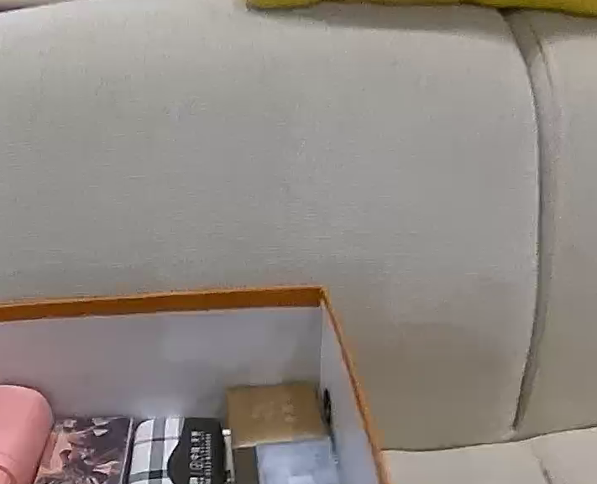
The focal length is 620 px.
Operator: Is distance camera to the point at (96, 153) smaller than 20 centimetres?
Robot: No.
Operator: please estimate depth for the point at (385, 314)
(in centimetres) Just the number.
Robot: 40.9
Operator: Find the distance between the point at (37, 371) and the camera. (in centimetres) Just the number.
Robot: 37.5
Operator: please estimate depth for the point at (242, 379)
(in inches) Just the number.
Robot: 15.6
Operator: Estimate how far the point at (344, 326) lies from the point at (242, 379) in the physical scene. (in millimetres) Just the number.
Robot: 75
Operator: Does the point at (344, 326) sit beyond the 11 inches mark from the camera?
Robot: Yes.
